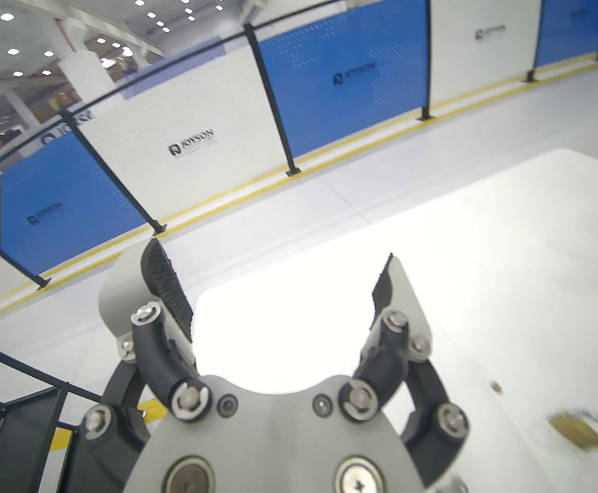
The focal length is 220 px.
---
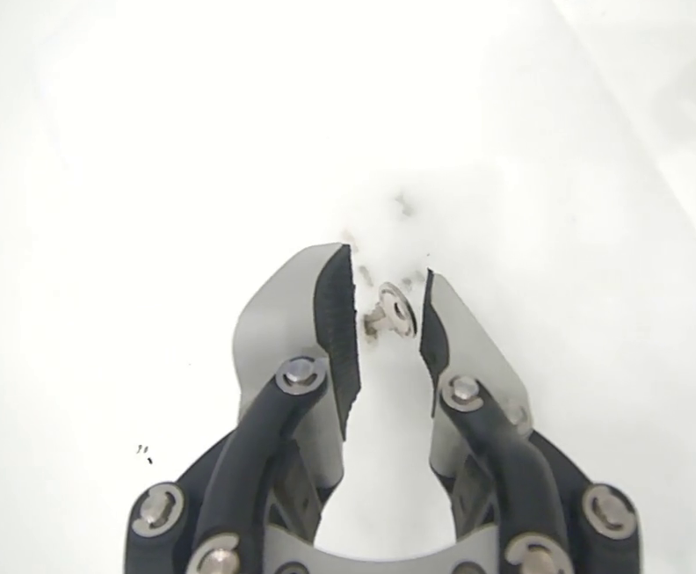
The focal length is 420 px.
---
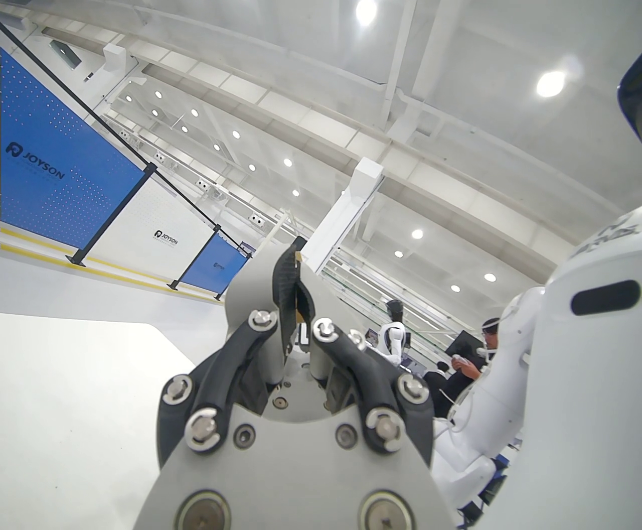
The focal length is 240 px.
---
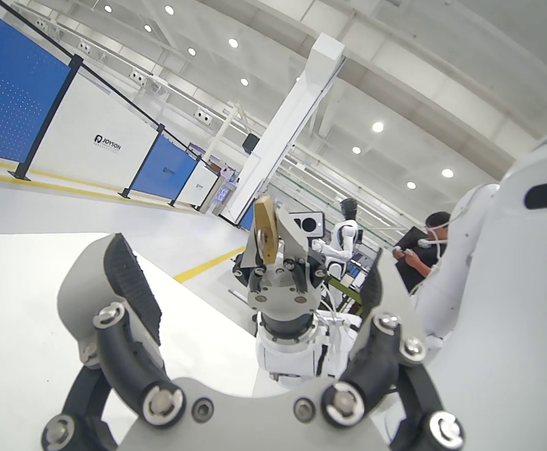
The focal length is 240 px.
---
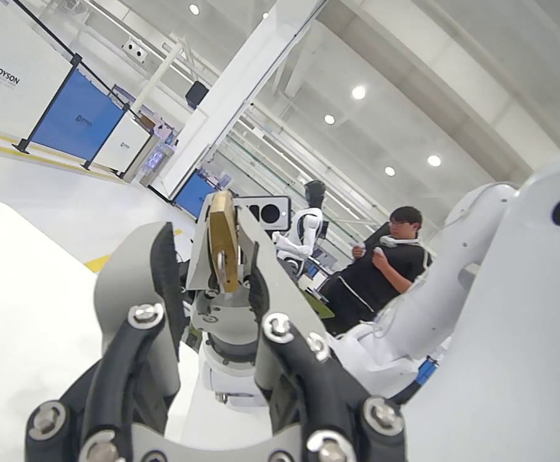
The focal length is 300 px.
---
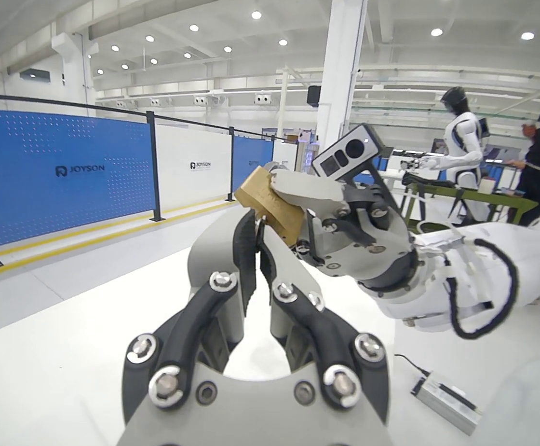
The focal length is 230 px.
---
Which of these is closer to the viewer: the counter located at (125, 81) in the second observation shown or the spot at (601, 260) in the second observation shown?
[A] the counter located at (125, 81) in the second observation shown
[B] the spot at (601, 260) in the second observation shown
[B]
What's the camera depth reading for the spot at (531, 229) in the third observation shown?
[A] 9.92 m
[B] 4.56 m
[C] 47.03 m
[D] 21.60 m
[B]
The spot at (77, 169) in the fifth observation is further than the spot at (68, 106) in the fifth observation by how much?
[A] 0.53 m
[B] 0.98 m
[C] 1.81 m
[A]
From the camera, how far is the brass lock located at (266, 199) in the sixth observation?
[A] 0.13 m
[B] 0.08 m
[A]
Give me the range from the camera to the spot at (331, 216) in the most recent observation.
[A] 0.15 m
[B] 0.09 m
[A]
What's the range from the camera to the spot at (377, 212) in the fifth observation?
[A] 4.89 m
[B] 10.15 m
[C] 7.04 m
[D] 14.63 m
[C]
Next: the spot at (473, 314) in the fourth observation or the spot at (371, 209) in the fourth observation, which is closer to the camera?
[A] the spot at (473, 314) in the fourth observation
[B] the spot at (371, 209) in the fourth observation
[A]
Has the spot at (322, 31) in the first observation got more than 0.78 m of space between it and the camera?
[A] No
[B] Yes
[B]
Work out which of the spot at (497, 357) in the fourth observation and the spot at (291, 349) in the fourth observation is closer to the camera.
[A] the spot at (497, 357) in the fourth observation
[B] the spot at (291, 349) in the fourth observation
[A]
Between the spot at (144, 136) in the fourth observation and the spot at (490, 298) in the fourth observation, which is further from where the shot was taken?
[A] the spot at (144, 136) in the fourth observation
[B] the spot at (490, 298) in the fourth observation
[A]
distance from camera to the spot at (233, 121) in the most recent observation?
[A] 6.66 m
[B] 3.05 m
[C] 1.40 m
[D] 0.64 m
[A]
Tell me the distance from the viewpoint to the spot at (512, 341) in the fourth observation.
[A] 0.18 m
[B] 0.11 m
[A]
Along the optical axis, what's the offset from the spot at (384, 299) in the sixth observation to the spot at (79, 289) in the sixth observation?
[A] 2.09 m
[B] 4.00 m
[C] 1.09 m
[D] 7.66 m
[C]
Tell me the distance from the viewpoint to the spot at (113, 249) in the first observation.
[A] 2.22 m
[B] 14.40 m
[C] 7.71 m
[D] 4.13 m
[A]
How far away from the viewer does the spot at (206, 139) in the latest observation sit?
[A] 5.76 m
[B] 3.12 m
[B]
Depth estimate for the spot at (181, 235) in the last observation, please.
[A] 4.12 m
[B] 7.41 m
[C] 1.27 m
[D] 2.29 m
[D]
